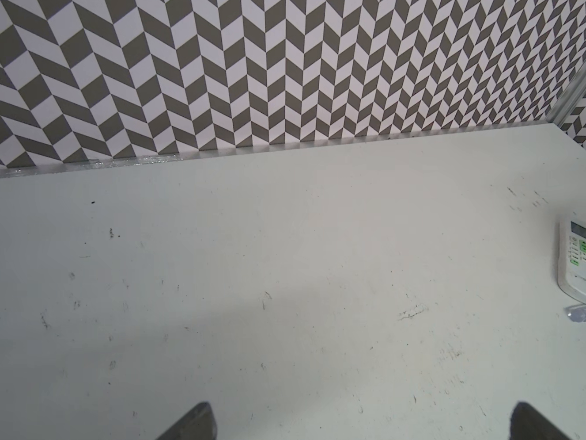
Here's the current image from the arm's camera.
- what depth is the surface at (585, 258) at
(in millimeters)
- I'd say 346 millimeters.
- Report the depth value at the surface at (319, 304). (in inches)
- Depth: 12.0 inches.
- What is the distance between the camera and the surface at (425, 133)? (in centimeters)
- Somewhere near 56.2 centimeters.
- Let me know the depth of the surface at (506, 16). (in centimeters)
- Looks like 44.4 centimeters.
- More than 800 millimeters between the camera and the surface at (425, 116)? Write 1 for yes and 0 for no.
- 0
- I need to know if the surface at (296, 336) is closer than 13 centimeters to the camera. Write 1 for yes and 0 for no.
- 0
